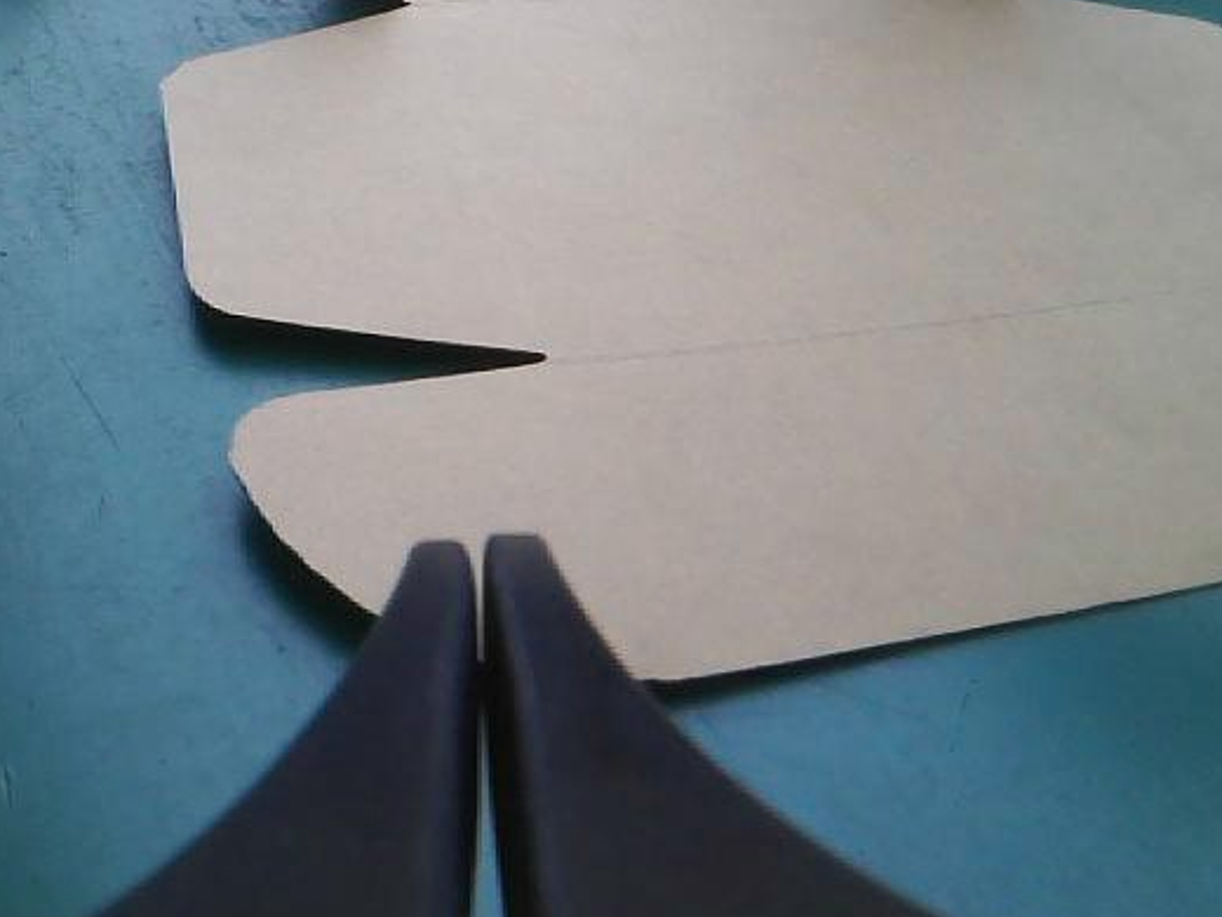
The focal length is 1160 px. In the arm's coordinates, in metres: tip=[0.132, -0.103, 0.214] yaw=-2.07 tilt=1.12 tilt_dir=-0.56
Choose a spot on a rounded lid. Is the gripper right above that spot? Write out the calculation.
Rounded lid: at (713, 520)
Spot straight below the gripper: below the image
Error right in the image ≈ 0.086 m
Error up in the image ≈ 0.119 m
Image right, in the arm's axes = (cos(yaw), sin(yaw)) = (cos(-2.07), sin(-2.07)) = (-0.479, -0.878)
Image up, in the arm's axes = (-sin(yaw), cos(yaw)) = (0.878, -0.479)
Move = error right × image right + error up × image up = 0.086 × (-0.479, -0.878) + 0.119 × (0.878, -0.479) = (0.063, -0.133) m
New position = tip + move = (0.132, -0.103) + (0.063, -0.133) = (0.195, -0.236) m
Length of the move = √(0.063² + (-0.133)²) = 0.147 m
Lined up (within 0.02 m)? 0.147 ≥ 0.02, so no
